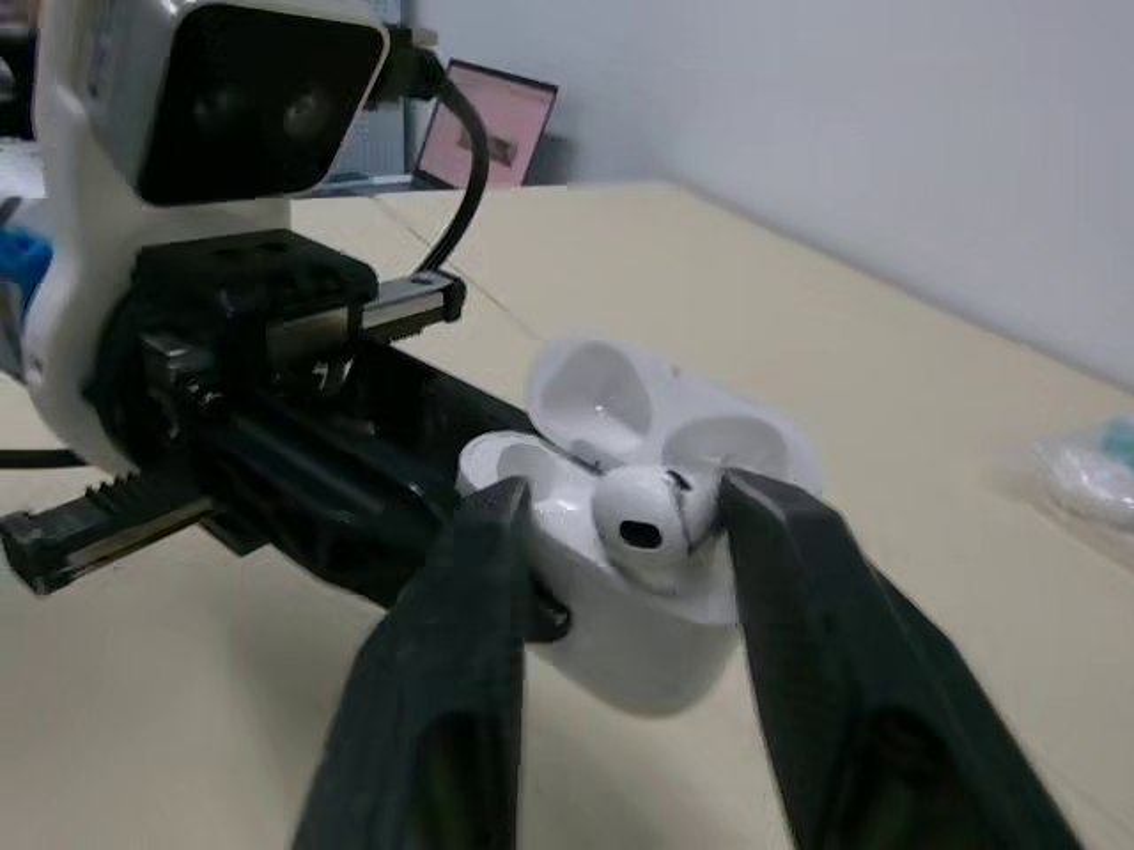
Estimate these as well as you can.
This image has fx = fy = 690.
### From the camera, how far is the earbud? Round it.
9cm.

